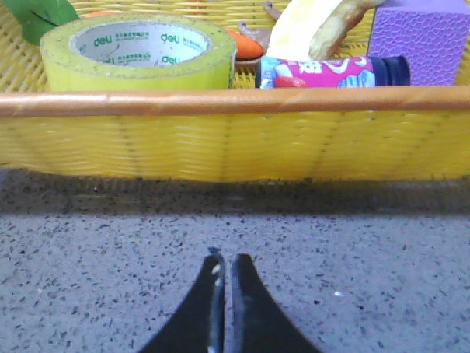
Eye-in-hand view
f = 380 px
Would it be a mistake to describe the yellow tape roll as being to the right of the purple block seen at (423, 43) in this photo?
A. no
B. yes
B
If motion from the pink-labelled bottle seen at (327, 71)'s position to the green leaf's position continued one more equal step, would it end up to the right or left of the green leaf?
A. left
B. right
A
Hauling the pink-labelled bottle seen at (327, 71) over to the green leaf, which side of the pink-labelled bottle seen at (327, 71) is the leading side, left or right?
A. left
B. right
A
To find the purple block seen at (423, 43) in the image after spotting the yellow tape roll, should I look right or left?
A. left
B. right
B
